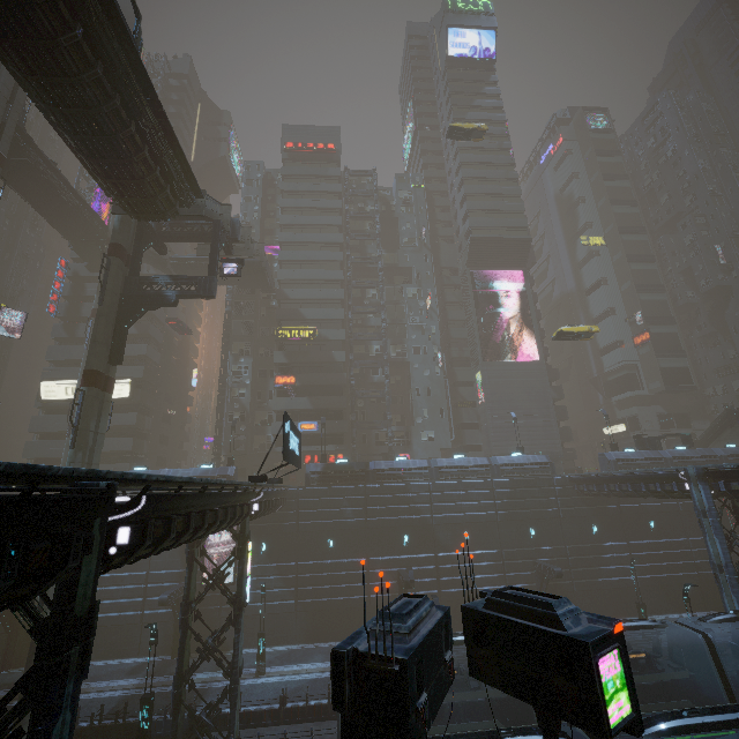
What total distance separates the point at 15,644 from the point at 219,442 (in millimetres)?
22906

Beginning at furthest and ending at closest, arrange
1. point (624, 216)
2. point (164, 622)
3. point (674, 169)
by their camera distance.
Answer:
point (674, 169) > point (624, 216) > point (164, 622)

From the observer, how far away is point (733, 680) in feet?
58.9

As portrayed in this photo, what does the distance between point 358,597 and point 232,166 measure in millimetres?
71176

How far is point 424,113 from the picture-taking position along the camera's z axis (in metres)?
68.5

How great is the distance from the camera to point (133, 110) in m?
17.5

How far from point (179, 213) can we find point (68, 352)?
118 ft

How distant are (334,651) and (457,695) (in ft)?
44.2

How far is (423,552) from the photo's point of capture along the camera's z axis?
32.4 meters

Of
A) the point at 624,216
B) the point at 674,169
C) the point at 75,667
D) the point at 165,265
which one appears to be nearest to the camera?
the point at 75,667

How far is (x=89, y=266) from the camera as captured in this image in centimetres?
4791

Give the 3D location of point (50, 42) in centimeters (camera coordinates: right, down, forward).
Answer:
(-1182, -1212, 1368)

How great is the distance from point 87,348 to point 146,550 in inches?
1486

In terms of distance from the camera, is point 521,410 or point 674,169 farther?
point 674,169

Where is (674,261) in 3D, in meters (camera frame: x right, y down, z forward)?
(58.63, -20.73, 70.94)

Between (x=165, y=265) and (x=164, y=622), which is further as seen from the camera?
(x=165, y=265)

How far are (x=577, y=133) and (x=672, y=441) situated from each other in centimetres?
6320

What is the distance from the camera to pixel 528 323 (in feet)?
180

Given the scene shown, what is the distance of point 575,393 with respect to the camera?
7400 centimetres

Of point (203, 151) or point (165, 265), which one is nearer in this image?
point (165, 265)

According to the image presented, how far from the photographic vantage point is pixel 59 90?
1540 cm

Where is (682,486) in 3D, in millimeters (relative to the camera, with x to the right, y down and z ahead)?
(20190, 7548, 23797)

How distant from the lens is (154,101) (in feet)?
58.7
